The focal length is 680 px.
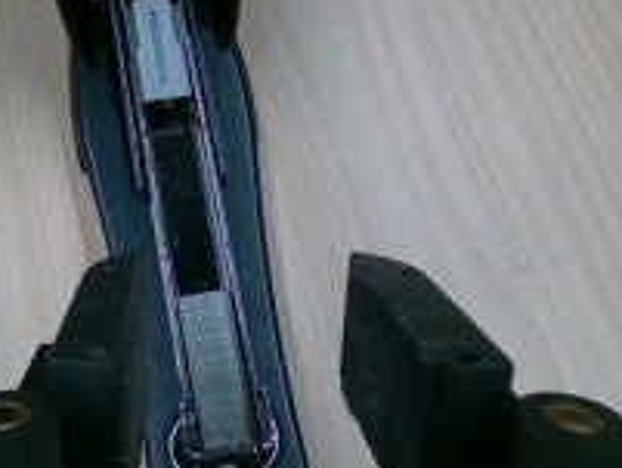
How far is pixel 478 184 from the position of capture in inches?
8.53

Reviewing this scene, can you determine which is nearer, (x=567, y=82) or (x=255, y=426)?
(x=255, y=426)

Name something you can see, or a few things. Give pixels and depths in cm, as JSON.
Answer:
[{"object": "magazine", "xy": [187, 206], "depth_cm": 16.2}]

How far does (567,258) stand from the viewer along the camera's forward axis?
21.4 centimetres

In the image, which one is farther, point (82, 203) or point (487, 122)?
point (487, 122)

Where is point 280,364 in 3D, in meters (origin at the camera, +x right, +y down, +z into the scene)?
(-0.008, 0.034, 0.177)

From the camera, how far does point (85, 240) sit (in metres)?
0.190

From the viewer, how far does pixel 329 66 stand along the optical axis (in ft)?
0.727

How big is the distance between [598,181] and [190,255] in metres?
0.134

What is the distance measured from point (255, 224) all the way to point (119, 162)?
4.2cm

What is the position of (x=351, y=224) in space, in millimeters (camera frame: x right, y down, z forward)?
(11, -3, 206)

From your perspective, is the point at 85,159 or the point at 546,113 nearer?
the point at 85,159

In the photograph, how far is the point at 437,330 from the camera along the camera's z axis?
0.079 m

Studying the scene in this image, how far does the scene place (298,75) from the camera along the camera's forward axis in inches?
8.61

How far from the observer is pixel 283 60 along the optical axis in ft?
0.721

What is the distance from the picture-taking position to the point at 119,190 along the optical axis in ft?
0.605

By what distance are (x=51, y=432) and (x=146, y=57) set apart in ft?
0.392

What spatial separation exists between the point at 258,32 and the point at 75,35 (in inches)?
2.83
